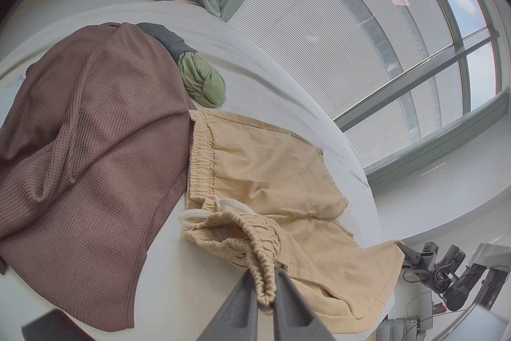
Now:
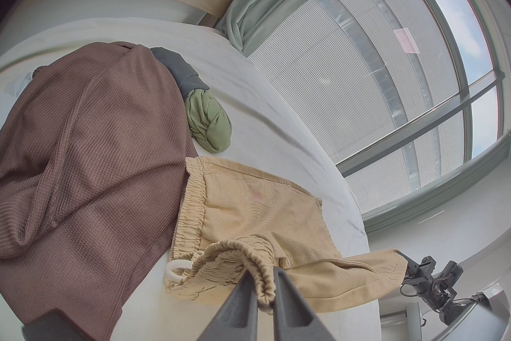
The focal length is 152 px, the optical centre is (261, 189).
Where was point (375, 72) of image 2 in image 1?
[364, 23]
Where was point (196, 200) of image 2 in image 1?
[204, 143]
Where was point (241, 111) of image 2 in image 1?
[231, 71]
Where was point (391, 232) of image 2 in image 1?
[394, 185]
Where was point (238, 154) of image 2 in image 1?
[235, 108]
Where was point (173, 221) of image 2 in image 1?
[186, 166]
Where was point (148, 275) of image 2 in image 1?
[168, 219]
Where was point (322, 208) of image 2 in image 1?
[324, 157]
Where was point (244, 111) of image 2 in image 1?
[234, 70]
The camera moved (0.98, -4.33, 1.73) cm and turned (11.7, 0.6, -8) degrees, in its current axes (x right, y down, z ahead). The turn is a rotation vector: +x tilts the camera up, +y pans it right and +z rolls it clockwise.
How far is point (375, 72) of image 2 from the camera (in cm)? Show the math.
In image 1: (364, 23)
Lens distortion: too large to triangulate
Depth by eye: about 80.0 cm
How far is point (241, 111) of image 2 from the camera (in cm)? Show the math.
In image 1: (231, 71)
Lens distortion: too large to triangulate
Depth by eye: about 40.8 cm
